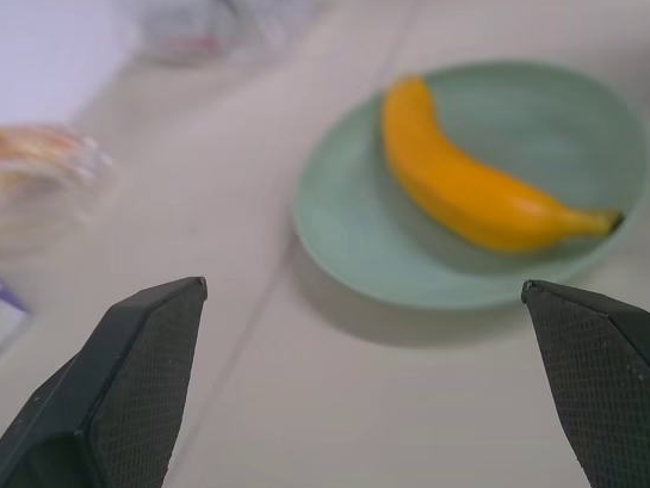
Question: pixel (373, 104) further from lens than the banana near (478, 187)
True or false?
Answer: True

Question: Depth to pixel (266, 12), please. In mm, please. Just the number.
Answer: 486

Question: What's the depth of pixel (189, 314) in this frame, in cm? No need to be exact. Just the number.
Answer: 9

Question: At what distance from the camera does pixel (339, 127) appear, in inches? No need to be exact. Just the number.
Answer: 13

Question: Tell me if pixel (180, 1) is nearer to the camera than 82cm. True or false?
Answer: True

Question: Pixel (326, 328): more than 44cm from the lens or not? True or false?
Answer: False

